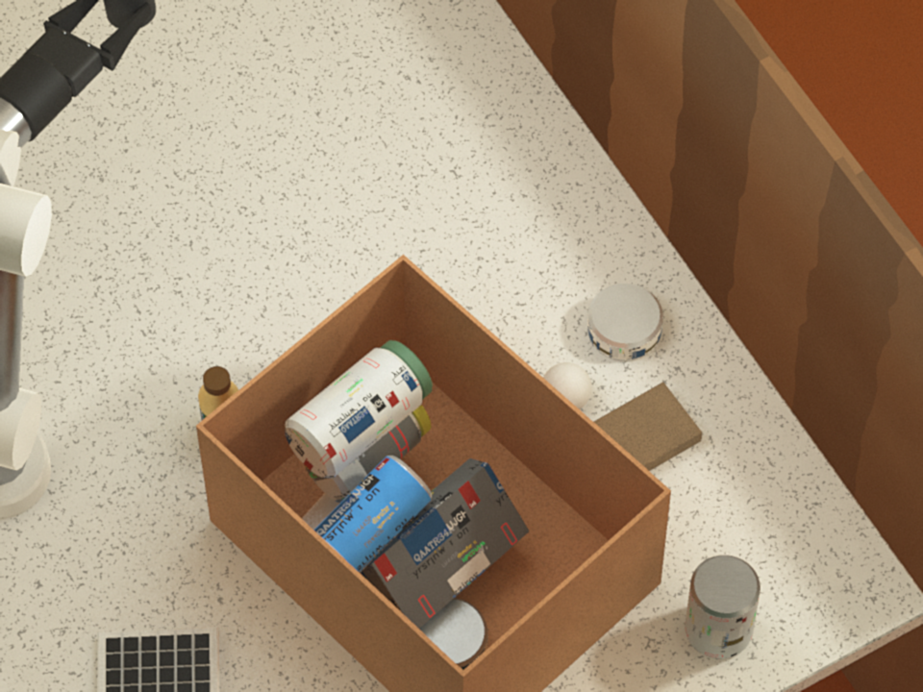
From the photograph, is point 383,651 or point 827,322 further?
point 827,322

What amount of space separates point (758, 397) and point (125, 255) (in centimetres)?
74.4

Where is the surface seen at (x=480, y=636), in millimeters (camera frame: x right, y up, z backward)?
(20, -310, -3596)

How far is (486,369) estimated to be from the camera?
363.9cm

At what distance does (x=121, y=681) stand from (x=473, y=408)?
1.631 feet

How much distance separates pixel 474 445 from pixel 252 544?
28.4 cm

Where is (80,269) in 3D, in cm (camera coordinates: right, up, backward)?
(-43.8, 8.8, -386.9)

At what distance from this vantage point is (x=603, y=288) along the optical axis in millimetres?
3855

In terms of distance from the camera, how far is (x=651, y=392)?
3761 mm

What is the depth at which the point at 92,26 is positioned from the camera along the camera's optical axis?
159.00 inches

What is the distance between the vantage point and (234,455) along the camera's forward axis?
11.900 feet

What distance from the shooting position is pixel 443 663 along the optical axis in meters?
3.396

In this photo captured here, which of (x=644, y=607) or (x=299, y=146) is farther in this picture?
(x=299, y=146)

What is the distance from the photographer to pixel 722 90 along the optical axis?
3836mm

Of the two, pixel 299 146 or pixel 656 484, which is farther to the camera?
pixel 299 146

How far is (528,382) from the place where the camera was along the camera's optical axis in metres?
3.571

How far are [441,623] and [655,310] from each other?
1.498 feet
